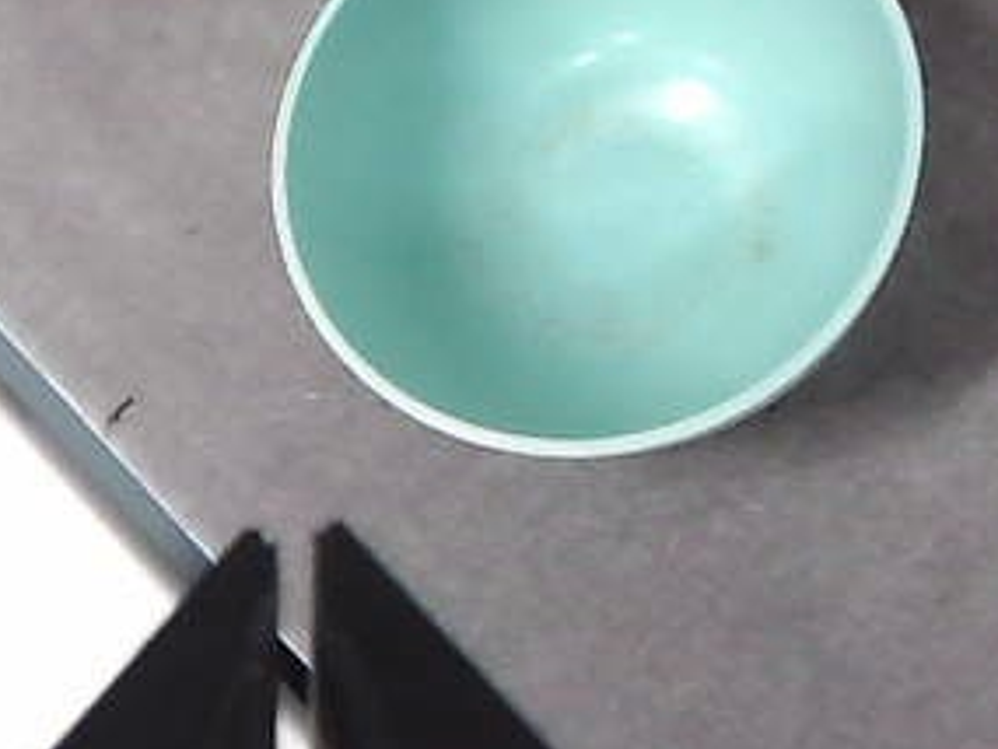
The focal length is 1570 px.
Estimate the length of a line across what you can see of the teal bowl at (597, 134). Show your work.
Real size ≈ 12.0 cm
Opposite edges: (274, 152), (919, 152)
Size in the image = 919 − 274 = 645 px
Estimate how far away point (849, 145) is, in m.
0.306
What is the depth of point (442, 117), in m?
0.338
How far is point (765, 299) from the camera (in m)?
0.316
